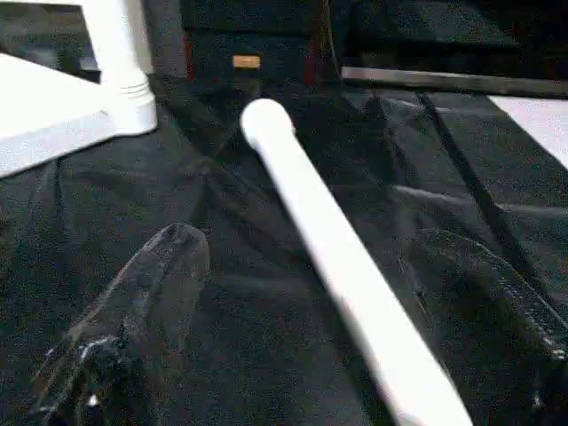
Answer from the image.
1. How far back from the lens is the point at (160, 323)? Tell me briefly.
2.8in or so.
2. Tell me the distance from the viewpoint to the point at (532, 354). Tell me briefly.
The depth is 2.4in.
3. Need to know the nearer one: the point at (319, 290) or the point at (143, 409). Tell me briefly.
It looks like the point at (143, 409) is nearer.
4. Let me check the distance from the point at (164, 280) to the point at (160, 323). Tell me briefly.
Roughly 0.3in.
